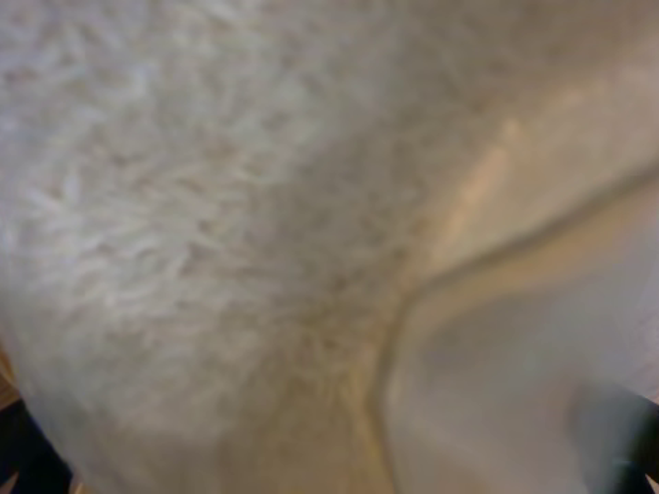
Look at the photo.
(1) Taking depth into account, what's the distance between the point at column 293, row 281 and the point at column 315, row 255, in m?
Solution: around 0.008m
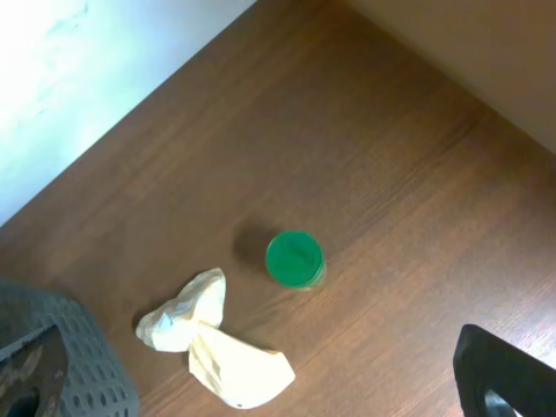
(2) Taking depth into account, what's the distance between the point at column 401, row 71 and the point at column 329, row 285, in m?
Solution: around 0.337m
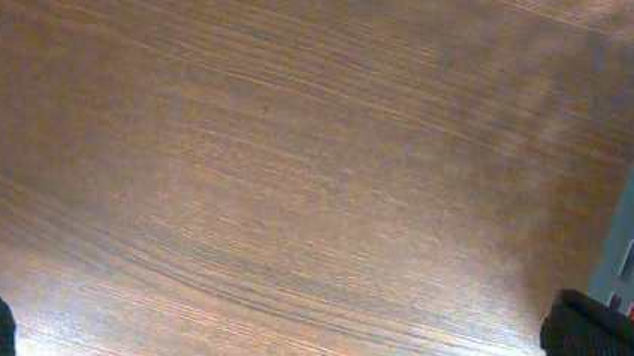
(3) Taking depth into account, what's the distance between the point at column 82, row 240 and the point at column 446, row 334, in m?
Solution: around 0.282m
